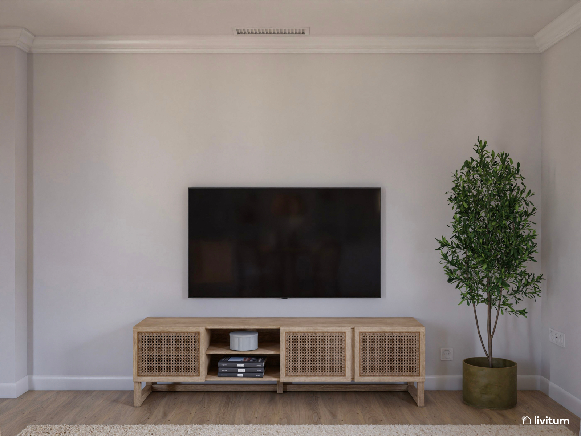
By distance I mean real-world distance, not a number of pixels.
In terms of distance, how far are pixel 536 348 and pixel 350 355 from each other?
1.54 m

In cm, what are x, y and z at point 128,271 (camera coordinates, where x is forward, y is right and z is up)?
(327, -128, -42)

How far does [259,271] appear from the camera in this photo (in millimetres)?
3207

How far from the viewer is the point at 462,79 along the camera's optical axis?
129 inches

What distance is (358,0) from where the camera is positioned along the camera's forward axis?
269 cm

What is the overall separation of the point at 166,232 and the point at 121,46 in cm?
151

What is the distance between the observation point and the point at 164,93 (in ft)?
10.7

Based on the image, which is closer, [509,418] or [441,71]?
[509,418]

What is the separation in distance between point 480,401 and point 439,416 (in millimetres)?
355

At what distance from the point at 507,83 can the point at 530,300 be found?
1.72 m

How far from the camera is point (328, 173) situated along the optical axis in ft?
10.7

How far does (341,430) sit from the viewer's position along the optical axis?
101 inches

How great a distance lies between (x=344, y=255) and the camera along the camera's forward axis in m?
3.21

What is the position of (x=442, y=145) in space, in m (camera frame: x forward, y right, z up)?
(3.26, 1.20, 0.57)

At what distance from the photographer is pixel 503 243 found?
2.81 m

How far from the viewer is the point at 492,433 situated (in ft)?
8.21

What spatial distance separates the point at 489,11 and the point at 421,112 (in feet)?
2.60

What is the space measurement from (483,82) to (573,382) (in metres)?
2.28

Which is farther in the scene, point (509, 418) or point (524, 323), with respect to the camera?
point (524, 323)

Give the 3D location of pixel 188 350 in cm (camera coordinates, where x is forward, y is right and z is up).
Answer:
(291, -72, -93)
